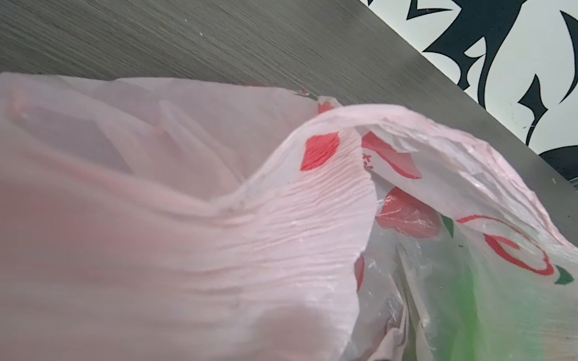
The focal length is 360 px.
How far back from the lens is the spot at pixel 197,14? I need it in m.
0.308 meters.

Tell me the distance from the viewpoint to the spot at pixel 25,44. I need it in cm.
21.5 centimeters.

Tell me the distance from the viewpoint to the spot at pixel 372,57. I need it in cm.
46.8 centimeters.

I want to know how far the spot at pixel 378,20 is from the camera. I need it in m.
0.520 meters.

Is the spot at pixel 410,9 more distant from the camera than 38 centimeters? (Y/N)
Y.

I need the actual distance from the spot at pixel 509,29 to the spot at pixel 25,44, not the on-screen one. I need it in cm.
63.3 centimeters.

